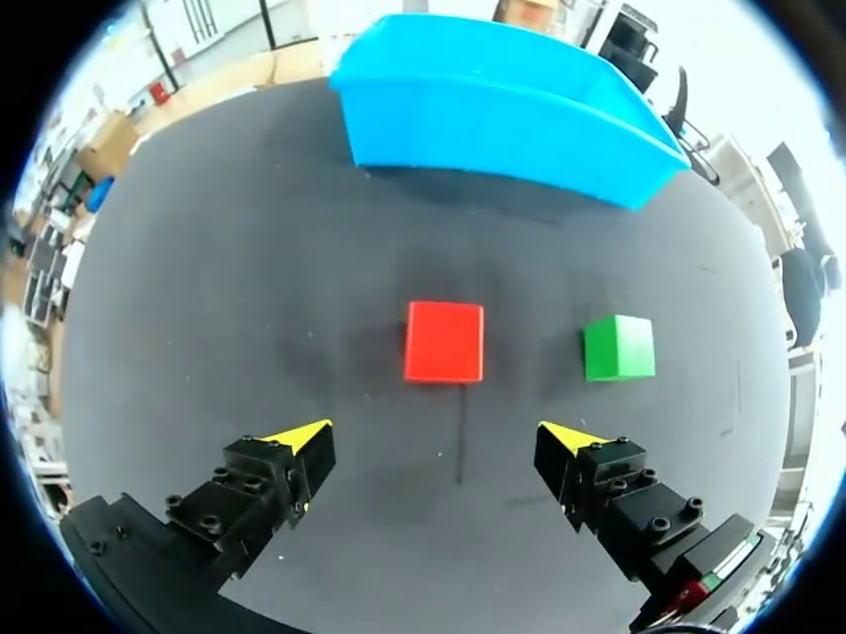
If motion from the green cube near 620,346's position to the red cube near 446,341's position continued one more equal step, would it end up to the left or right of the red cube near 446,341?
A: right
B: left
B
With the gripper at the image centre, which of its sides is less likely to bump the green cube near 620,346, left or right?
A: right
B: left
B
